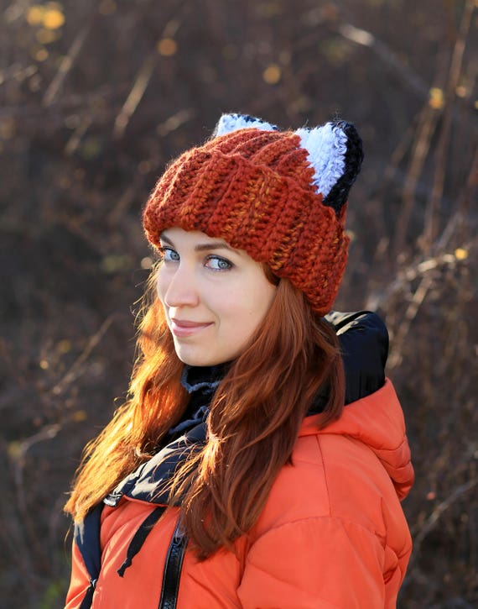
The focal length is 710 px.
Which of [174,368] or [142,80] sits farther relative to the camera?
[142,80]

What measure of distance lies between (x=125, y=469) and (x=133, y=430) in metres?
0.14

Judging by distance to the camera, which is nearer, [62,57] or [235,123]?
[235,123]

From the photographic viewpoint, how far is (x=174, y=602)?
1.63 meters

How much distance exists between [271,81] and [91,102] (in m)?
1.39

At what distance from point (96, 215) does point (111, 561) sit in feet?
10.8

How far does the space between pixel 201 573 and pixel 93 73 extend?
5093mm

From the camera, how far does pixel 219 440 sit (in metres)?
1.73

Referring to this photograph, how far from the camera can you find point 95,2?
6066mm

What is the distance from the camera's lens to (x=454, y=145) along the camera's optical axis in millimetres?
4477

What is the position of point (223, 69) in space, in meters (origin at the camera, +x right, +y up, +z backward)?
(-0.13, 2.02, -6.14)

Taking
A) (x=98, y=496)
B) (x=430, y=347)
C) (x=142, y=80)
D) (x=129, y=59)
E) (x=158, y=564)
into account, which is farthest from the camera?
(x=129, y=59)

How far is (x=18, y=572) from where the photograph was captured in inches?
155

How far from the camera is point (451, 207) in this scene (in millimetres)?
4730

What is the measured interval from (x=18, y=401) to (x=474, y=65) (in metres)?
3.72

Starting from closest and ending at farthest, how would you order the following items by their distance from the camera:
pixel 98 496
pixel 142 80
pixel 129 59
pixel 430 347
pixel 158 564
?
pixel 158 564
pixel 98 496
pixel 430 347
pixel 142 80
pixel 129 59

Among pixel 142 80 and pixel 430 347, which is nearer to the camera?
pixel 430 347

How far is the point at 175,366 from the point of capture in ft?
7.11

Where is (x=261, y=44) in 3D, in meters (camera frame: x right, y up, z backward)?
(0.18, 2.07, -5.66)

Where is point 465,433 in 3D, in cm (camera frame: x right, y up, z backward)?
(97, -55, -304)

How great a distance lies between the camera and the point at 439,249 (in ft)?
9.71

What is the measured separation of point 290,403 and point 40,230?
15.7ft

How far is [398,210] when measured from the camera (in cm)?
520
